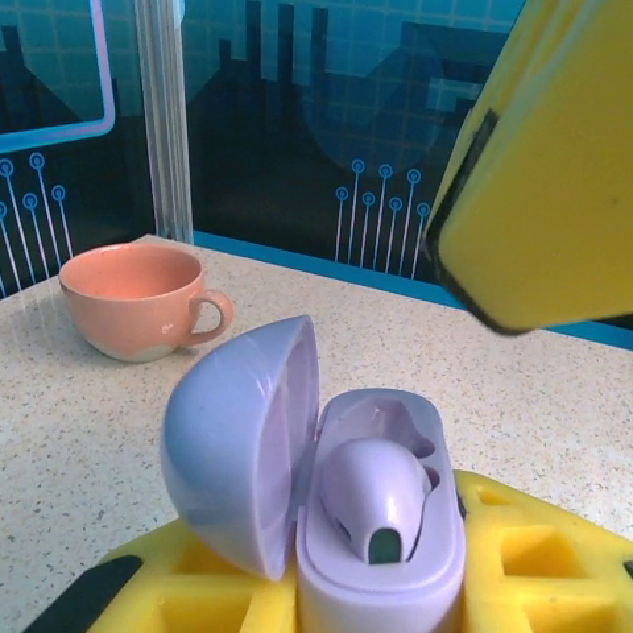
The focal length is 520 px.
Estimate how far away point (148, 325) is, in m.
0.422
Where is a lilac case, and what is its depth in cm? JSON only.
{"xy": [381, 578], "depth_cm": 5.3}
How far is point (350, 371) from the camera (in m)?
0.481
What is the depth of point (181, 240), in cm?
75.7
